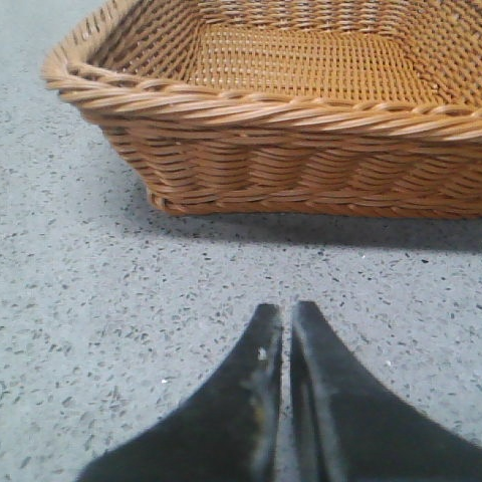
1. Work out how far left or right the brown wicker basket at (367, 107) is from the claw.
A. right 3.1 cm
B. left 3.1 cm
A
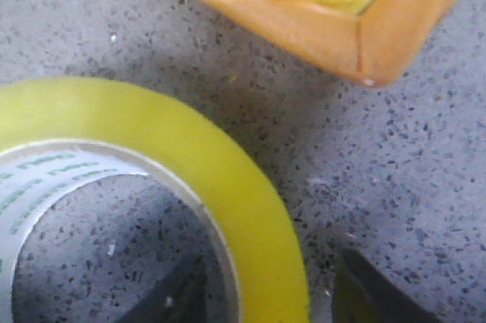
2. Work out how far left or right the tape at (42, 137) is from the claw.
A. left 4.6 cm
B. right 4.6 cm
A
